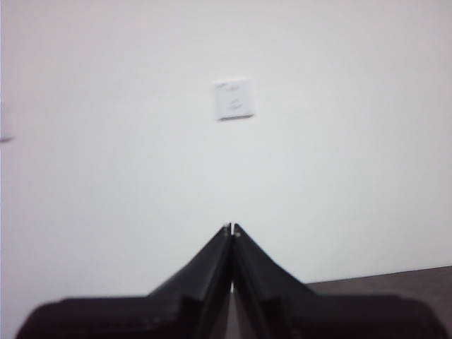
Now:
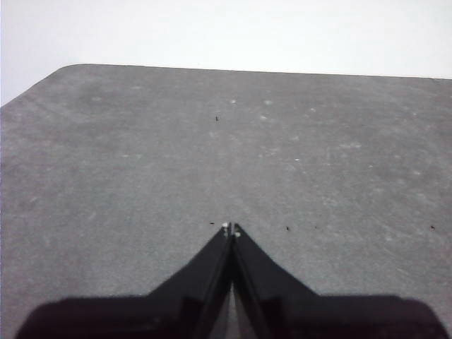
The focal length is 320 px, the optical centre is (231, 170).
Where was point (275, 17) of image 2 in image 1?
hidden
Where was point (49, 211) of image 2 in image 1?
out of view
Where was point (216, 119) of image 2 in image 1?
out of view
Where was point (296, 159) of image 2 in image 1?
out of view
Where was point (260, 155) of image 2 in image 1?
out of view
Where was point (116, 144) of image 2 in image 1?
out of view
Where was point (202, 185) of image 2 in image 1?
out of view
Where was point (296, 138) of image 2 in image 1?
out of view
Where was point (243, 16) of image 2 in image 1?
hidden
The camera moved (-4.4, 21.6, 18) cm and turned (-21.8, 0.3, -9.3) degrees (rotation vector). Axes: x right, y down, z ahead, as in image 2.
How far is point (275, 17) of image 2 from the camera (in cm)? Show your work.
Same point in image 1: hidden, so can't triangulate
Depth by eye ≈ 67.5 cm
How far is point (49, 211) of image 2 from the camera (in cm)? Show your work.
Same point in image 1: out of view, so can't triangulate
Depth by eye ≈ 31.1 cm
